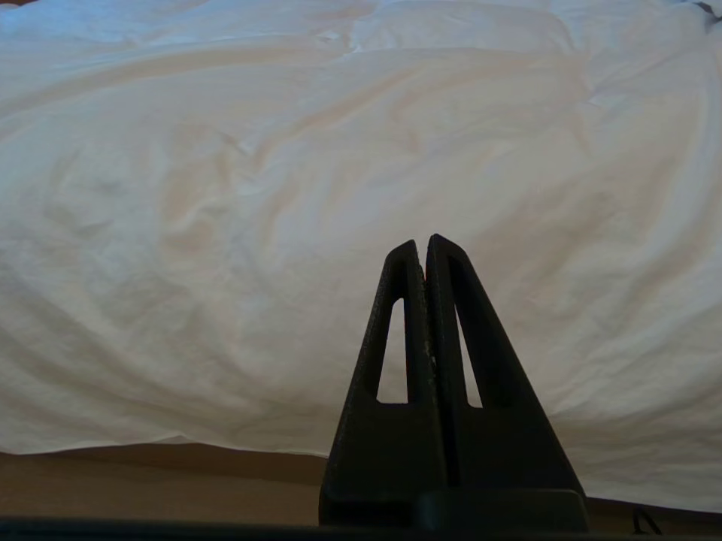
**the camera and the point at [250, 119] more than 40 inches apart? (yes/no)**
No

**depth of the overhanging duvet at [199, 187]**
Maybe 16.1 inches.

